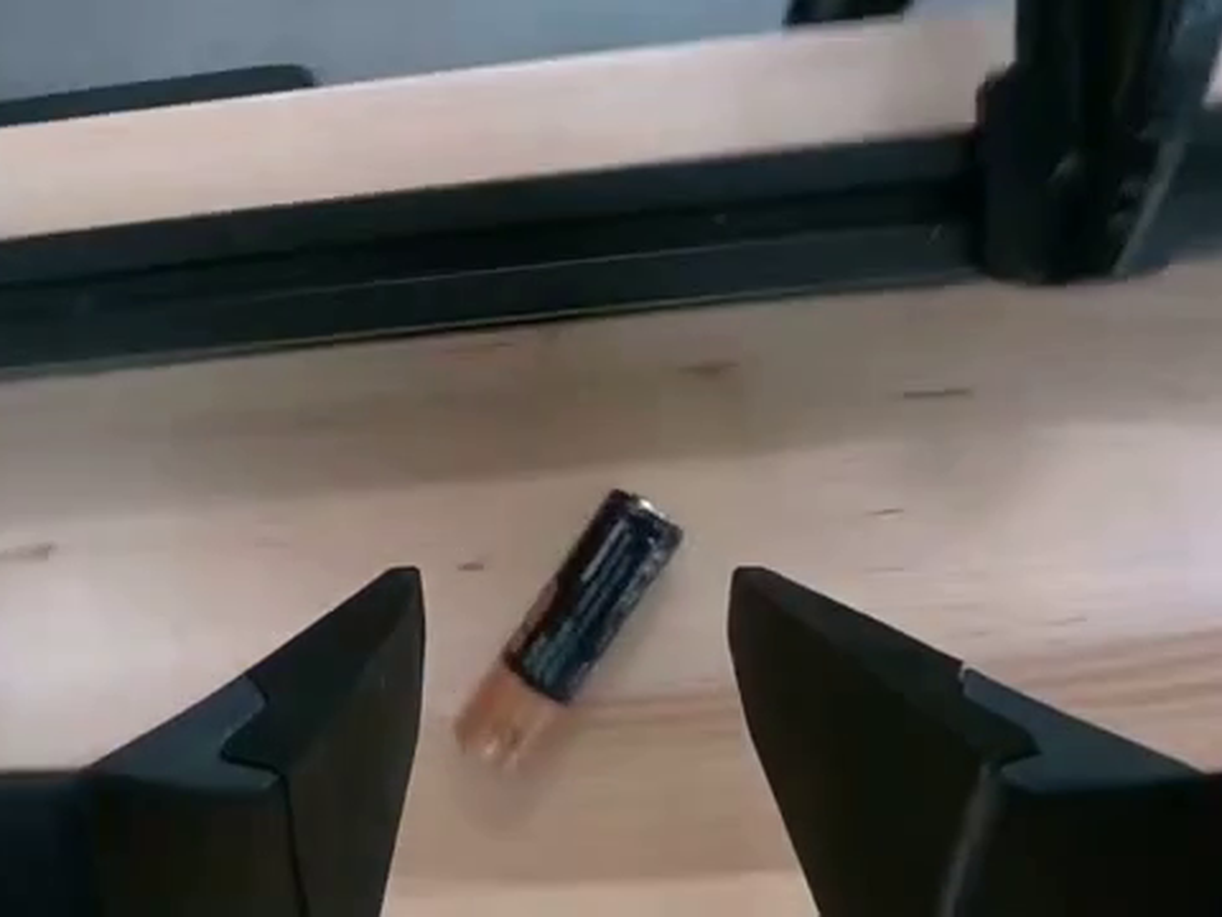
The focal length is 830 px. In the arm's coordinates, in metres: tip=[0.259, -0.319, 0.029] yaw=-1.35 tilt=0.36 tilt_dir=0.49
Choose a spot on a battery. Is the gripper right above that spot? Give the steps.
Battery: at (574, 625)
Where the gripper would land: (593, 576)
Gap right in the image ≈ -0.004 m
Gap up in the image ≈ -0.007 m
Image right, in the arm's axes = (cos(yaw), sin(yaw)) = (cos(-1.35), sin(-1.35)) = (0.219, -0.976)
Image up, in the arm's axes = (-sin(yaw), cos(yaw)) = (0.976, 0.219)
Move = gap right * image right + gap up * image up = -0.004 * (0.219, -0.976) + (-0.007) * (0.976, 0.219) = (-0.008, 0.002) m
Target = tip + move = (0.259, -0.319) + (-0.008, 0.002) = (0.251, -0.317) m
Distance to move = sqrt((-0.008)^2 + 0.002^2) = 0.008 m
Lined up (within 0.02 m)? 0.008 < 0.02, so yes
